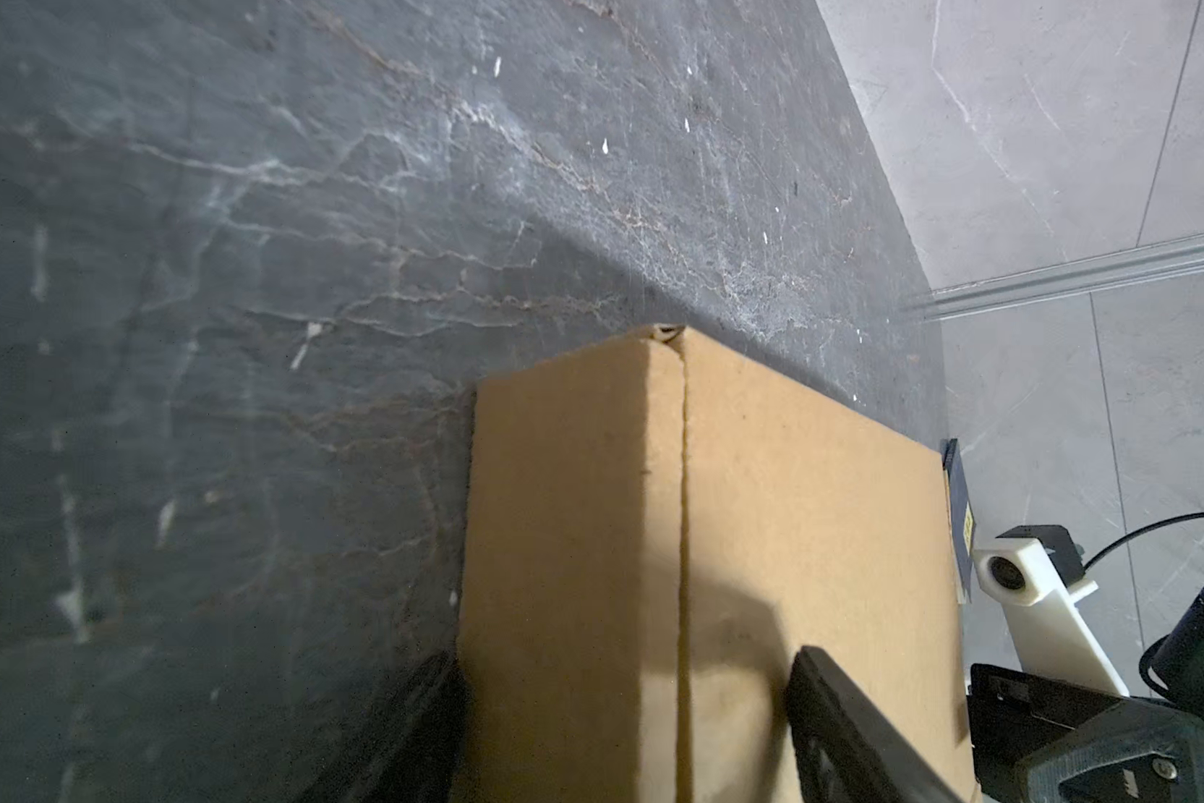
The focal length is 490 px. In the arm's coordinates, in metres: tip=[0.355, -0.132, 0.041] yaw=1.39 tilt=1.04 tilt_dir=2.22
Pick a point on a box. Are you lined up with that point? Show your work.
Box: pixel (706, 524)
Going straight down, the gripper lands at: (622, 690)
Error right in the picture ≈ 0.005 m
Error up in the picture ≈ 0.029 m
Picture right, in the arm's axes = (cos(yaw), sin(yaw)) = (cos(1.39), sin(1.39)) = (0.180, 0.984)
Picture up, in the arm's axes = (-sin(yaw), cos(yaw)) = (-0.984, 0.180)
Move = error right × picture right + error up × picture up = 0.005 × (0.180, 0.984) + 0.029 × (-0.984, 0.180) = (-0.028, 0.010) m
Target = tip + move = (0.355, -0.132) + (-0.028, 0.010) = (0.327, -0.122) m
Length of the move = √((-0.028)² + 0.010²) = 0.030 m
Lined up (within 0.02 m)? 0.030 ≥ 0.02, so no
